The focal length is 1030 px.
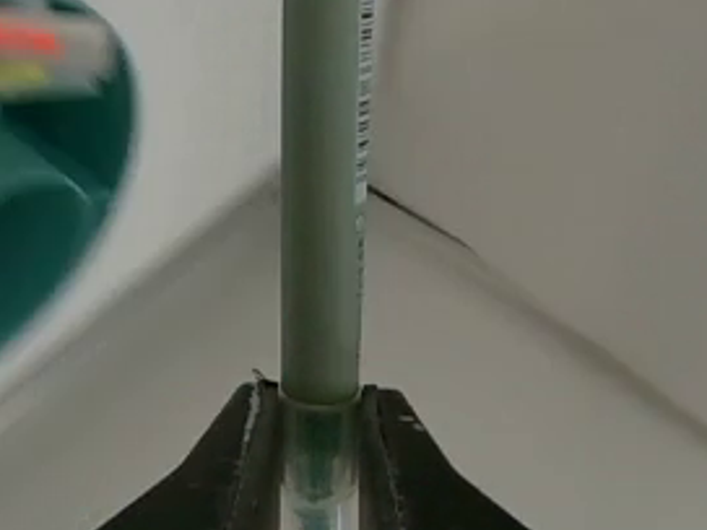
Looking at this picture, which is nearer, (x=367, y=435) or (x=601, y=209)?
(x=367, y=435)

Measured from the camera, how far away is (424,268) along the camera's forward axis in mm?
774

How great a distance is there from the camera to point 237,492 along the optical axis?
9.7 centimetres

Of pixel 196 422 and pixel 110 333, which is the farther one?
pixel 196 422

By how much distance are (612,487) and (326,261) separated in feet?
1.957

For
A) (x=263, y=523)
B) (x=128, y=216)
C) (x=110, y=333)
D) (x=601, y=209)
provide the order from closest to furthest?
(x=263, y=523), (x=128, y=216), (x=110, y=333), (x=601, y=209)

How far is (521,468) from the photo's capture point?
683 mm

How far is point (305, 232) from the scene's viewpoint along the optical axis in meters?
0.128

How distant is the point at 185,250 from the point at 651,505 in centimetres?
34.4

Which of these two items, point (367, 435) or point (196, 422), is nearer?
point (367, 435)

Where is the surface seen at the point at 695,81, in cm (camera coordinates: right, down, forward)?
(18.4, -9.9, 55.7)

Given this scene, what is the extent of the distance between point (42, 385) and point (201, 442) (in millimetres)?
465

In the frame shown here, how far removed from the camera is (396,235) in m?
0.791

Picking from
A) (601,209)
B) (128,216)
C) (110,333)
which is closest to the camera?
(128,216)

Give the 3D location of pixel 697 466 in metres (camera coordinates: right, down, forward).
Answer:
(0.231, 0.135, 0.695)

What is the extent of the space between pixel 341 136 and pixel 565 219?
58.3cm

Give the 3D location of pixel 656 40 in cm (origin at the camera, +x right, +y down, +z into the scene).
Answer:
(16.4, -12.2, 55.8)

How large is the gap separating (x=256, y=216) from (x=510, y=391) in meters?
0.215

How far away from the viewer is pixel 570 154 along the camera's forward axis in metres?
0.651

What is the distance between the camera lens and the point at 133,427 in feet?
2.224

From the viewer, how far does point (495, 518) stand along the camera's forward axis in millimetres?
91

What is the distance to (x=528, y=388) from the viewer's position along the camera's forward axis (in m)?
0.720

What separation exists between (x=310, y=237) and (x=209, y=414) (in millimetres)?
578
